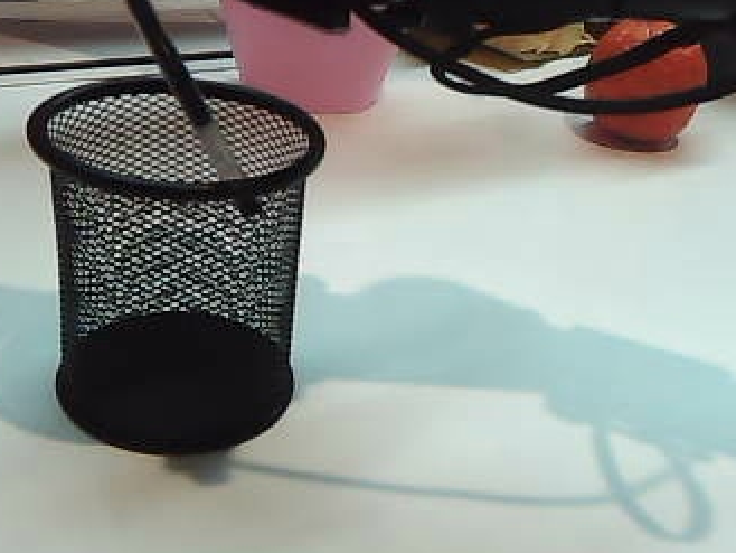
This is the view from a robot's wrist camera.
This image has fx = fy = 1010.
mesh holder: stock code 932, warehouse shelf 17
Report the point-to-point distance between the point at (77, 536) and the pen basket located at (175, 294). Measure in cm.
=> approx. 7.7 centimetres
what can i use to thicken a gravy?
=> cornstarch or flour
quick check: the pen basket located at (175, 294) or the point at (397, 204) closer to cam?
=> the pen basket located at (175, 294)
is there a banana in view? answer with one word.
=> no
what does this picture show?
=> a black mesh cup on a white surface with a thin dark stick at its rim, and a pink container and a round red object behind it.
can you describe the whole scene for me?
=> a black mesh holder stands on a white tabletop, with a thin dark stick slanting across its opening. behind it are a pink container, some black cables hanging down and a round reddish object. bluish shadows stretch across the table.
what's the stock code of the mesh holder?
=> the mesh holder's stock code is 932.
